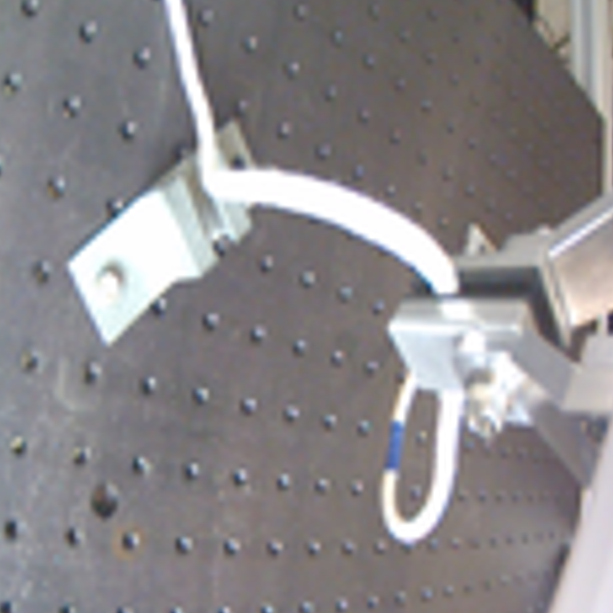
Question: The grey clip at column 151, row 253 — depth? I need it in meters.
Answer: 0.230 meters

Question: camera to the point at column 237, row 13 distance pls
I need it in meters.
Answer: 0.258 meters

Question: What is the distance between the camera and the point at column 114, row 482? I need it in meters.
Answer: 0.222 meters

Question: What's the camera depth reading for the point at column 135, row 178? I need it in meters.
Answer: 0.228 meters

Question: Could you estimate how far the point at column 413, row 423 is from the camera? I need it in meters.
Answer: 0.339 meters

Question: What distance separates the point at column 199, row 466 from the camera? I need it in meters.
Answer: 0.248 meters

